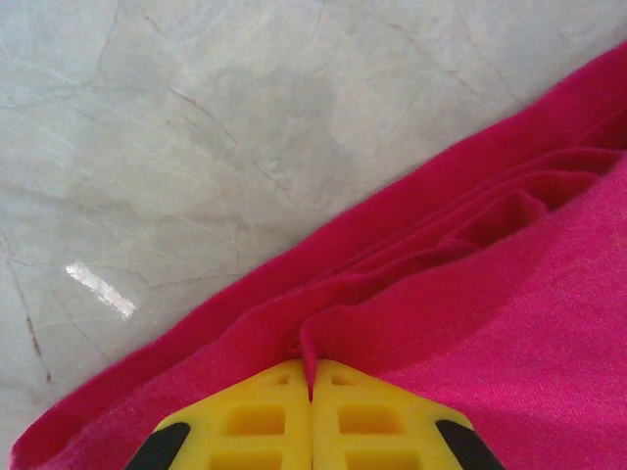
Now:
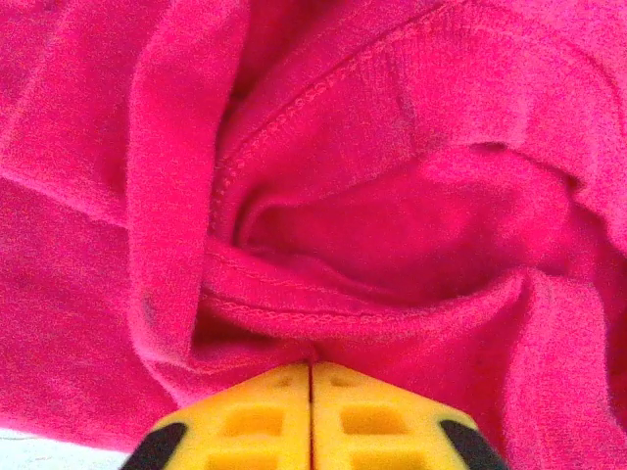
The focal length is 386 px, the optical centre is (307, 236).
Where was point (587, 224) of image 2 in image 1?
out of view
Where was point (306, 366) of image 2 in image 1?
moved
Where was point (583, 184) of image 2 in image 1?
out of view
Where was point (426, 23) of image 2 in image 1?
out of view
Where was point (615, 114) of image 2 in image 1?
out of view
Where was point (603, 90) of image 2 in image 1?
out of view
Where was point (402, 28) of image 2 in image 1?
out of view
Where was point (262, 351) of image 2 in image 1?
moved
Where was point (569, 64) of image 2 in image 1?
out of view
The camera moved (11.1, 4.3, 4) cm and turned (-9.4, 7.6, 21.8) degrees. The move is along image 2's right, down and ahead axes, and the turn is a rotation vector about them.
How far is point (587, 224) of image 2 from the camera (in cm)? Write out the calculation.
Match in image 1: out of view, so can't triangulate
Depth ~ 10.1 cm
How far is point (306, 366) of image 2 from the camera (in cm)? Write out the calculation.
Match in image 1: it moved, so can't triangulate
Depth ~ 8.5 cm
